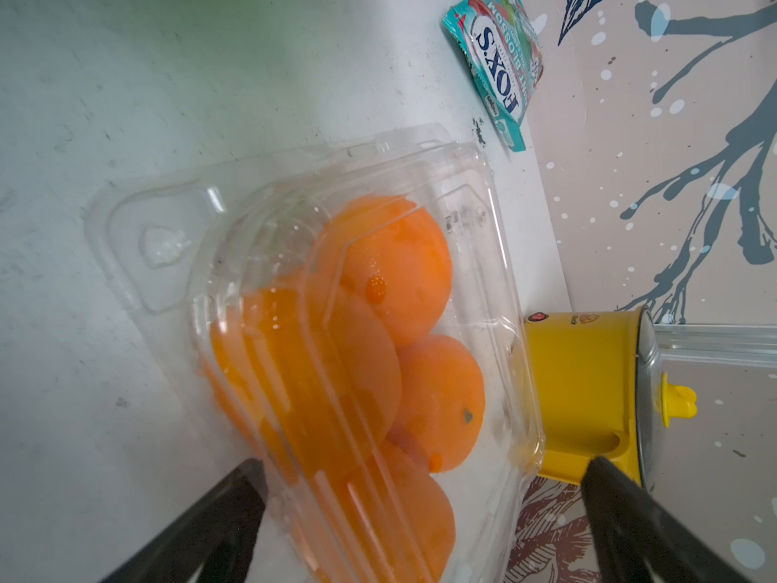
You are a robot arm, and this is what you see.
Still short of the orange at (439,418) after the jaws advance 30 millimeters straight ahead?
yes

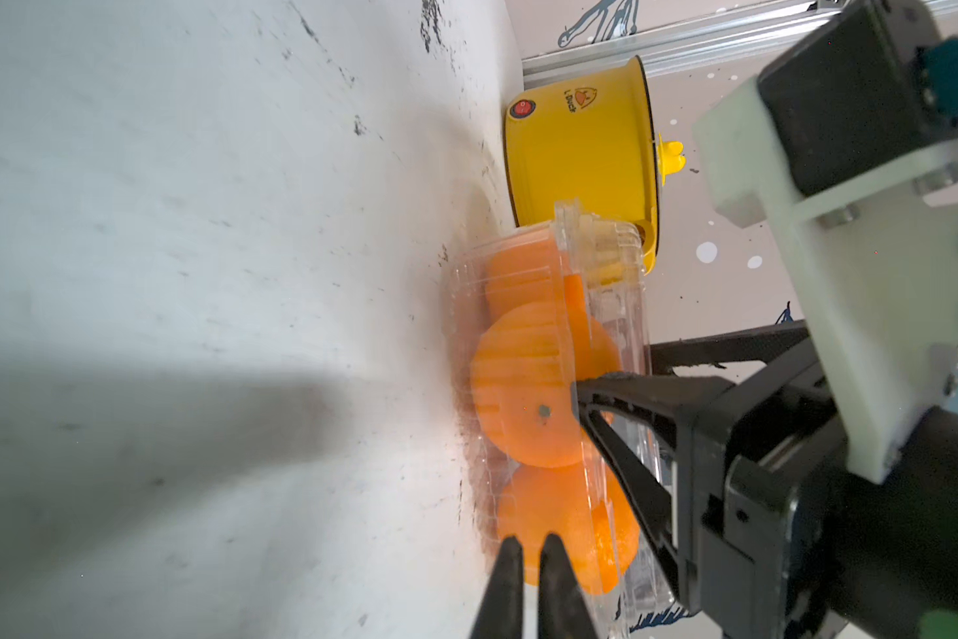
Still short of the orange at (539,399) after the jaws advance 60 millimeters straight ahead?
yes

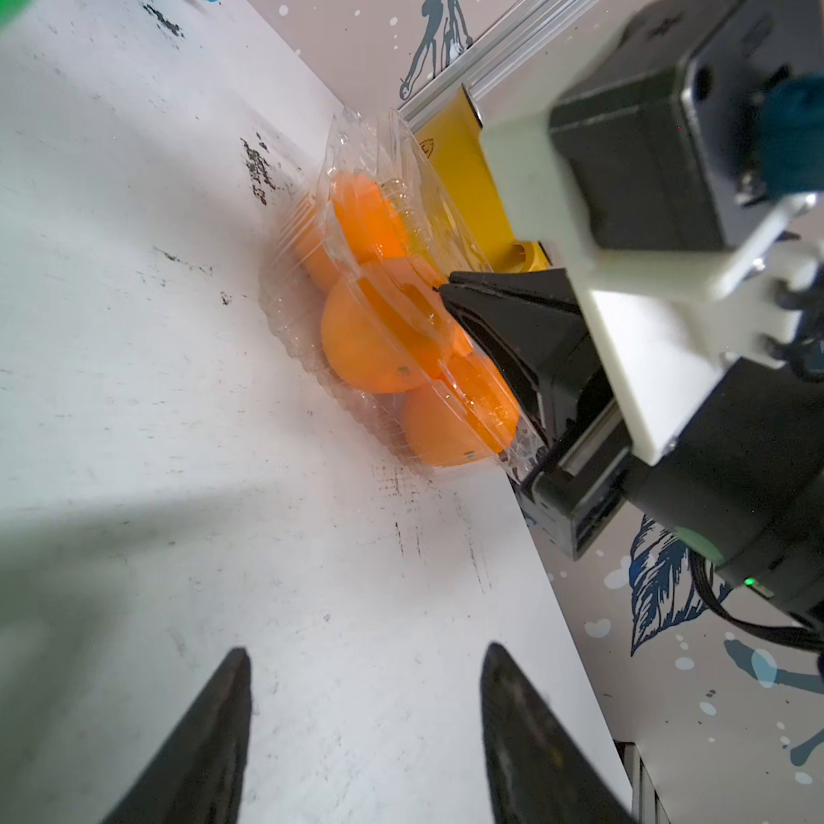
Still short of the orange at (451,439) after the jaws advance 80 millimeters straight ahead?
yes

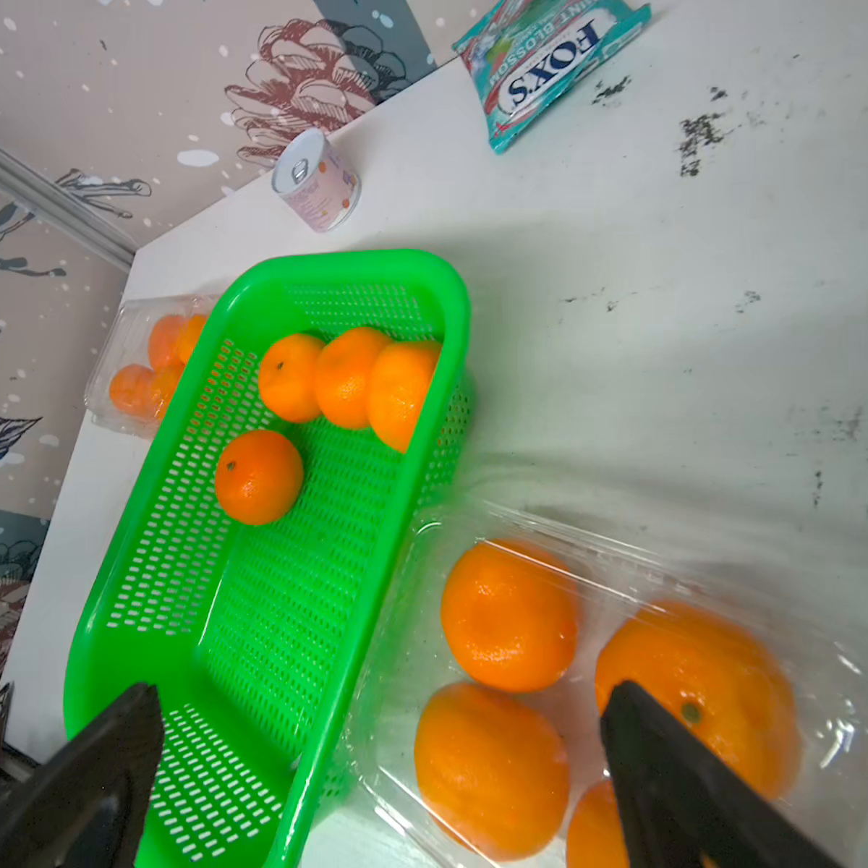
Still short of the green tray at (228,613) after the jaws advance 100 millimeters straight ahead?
yes

